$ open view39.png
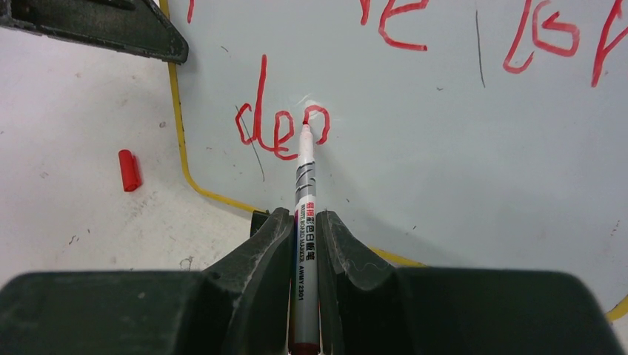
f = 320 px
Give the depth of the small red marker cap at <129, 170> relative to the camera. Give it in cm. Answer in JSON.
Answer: {"answer_cm": 29.1}
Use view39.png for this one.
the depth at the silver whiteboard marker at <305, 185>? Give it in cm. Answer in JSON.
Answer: {"answer_cm": 15.3}
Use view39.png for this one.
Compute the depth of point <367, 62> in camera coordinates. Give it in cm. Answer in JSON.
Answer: {"answer_cm": 16.5}
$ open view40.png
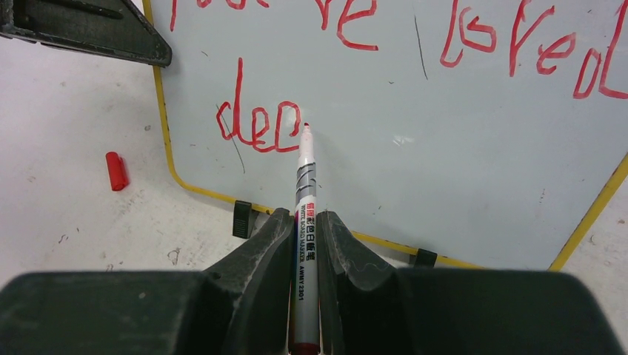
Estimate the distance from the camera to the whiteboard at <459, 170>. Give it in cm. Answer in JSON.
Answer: {"answer_cm": 19.8}
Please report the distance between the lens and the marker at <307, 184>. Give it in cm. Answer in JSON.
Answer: {"answer_cm": 15.4}
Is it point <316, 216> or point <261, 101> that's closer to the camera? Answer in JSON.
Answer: {"answer": "point <316, 216>"}
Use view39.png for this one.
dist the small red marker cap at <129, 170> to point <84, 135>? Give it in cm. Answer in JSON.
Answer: {"answer_cm": 8.4}
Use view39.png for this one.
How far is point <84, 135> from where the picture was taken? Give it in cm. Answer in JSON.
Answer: {"answer_cm": 32.5}
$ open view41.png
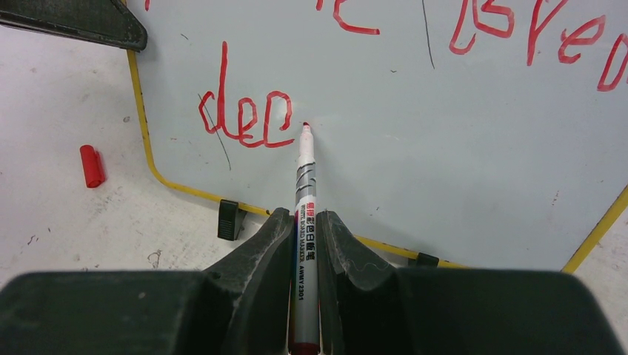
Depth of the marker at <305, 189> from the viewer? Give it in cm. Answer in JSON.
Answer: {"answer_cm": 15.2}
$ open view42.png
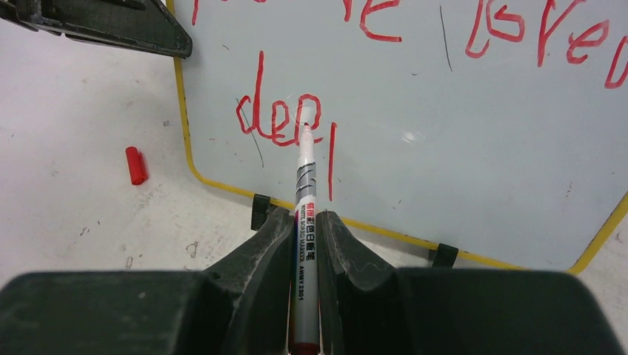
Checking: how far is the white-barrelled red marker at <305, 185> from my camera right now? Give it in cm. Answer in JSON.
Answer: {"answer_cm": 15.5}
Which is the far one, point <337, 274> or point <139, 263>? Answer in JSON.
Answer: {"answer": "point <139, 263>"}
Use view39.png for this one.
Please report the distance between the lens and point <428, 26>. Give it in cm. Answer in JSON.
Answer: {"answer_cm": 14.8}
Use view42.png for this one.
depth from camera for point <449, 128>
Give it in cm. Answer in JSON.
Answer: {"answer_cm": 19.2}
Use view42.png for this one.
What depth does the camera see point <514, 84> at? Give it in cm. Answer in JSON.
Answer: {"answer_cm": 17.0}
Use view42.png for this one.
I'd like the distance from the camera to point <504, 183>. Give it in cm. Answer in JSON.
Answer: {"answer_cm": 19.5}
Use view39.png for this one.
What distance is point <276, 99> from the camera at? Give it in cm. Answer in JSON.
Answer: {"answer_cm": 19.4}
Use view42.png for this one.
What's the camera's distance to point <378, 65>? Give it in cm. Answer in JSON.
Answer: {"answer_cm": 18.9}
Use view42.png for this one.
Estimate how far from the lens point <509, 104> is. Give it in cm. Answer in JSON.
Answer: {"answer_cm": 17.5}
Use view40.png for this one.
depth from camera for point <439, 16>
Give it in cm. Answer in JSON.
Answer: {"answer_cm": 16.5}
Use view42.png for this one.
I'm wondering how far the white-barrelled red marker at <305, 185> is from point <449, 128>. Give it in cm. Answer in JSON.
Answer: {"answer_cm": 9.9}
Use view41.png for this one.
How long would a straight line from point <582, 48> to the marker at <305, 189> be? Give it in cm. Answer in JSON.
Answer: {"answer_cm": 13.8}
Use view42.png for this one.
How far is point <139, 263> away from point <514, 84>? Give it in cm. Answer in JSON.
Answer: {"answer_cm": 31.1}
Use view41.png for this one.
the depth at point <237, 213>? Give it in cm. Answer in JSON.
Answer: {"answer_cm": 23.4}
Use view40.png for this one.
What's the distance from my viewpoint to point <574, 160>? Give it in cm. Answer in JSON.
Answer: {"answer_cm": 17.5}
